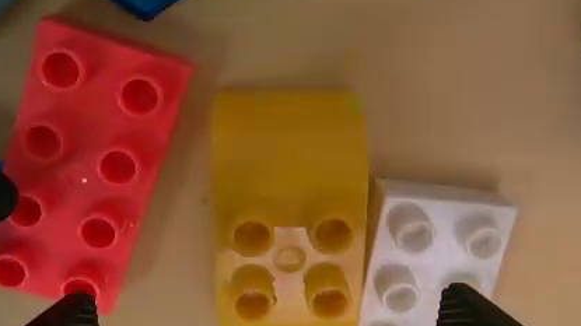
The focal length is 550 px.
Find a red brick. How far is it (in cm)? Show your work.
Pixel: (87, 156)
Edges: (9, 146), (151, 192)
Size in the image = √((151 - 9)² + (192 - 146)²) = 149 px
True size ≈ 3.2 cm
Depth = focal length × true size / size in the image = 550 × 3.2 / 149 = 11.8 cm
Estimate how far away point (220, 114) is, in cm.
11.4
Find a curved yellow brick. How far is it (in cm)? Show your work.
Pixel: (290, 213)
Edges: (213, 218), (367, 215)
Size in the image = √((367 - 213)² + (218 - 215)²) = 154 px
True size ≈ 3.2 cm
Depth = focal length × true size / size in the image = 550 × 3.2 / 154 = 11.4 cm
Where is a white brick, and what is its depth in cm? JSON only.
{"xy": [416, 297], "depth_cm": 12.9}
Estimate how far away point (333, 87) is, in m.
0.127
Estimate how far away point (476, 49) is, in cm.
12.6
